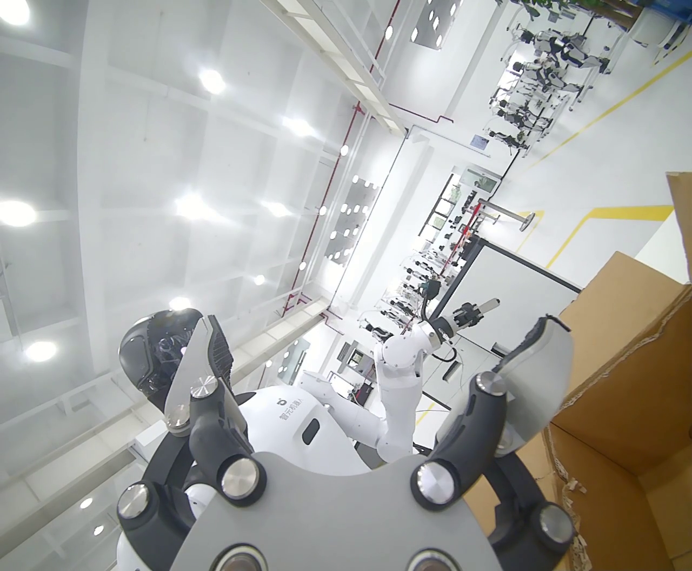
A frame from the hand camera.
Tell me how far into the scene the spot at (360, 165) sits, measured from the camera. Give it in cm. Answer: Roughly 577.1 cm.
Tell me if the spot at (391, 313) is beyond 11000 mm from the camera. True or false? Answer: False.
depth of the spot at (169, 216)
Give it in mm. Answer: Roughly 2895 mm.
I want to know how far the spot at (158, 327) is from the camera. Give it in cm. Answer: Roughly 51.0 cm.
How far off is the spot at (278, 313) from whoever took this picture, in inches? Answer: Roughly 217.9 in.
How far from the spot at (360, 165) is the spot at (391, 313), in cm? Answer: Roughly 329.4 cm.
